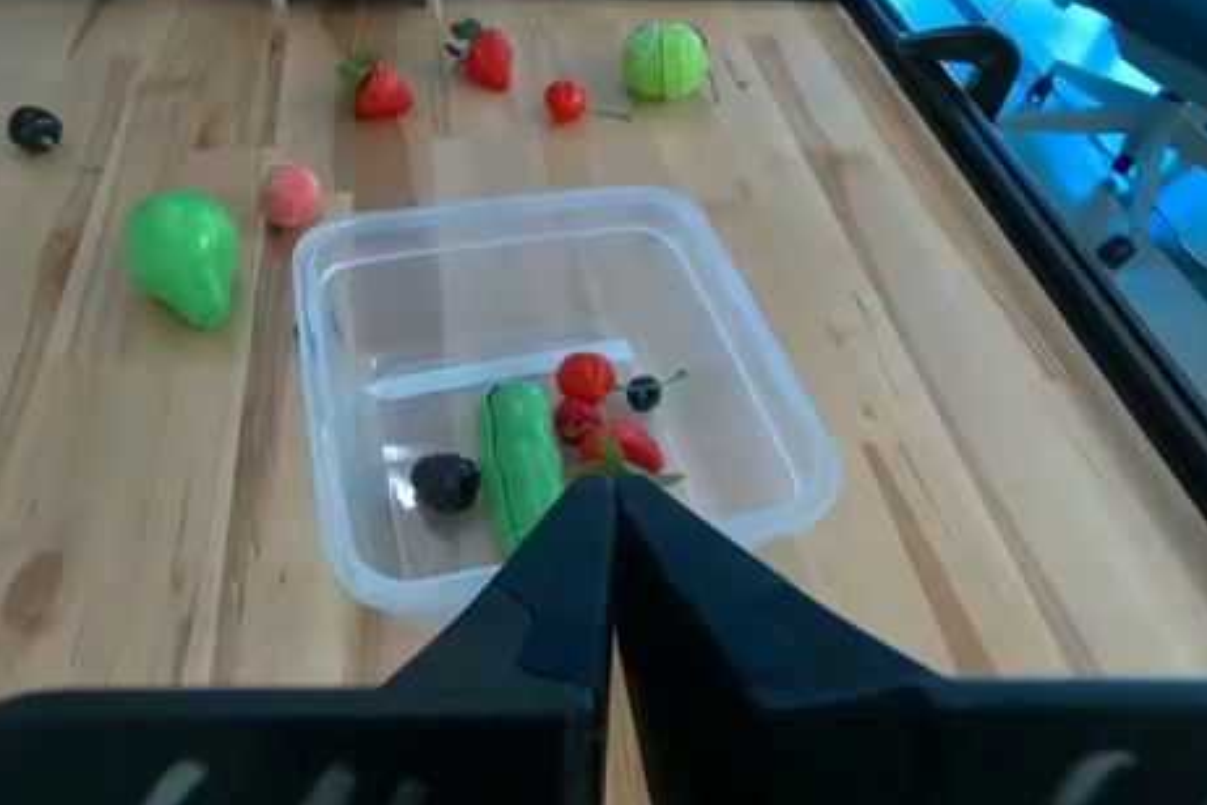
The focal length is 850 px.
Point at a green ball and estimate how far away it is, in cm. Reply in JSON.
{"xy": [664, 58], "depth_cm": 51.7}
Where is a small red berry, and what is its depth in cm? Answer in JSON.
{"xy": [578, 416], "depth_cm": 35.3}
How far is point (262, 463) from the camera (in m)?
0.346
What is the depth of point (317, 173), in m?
0.465
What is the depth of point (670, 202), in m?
0.373
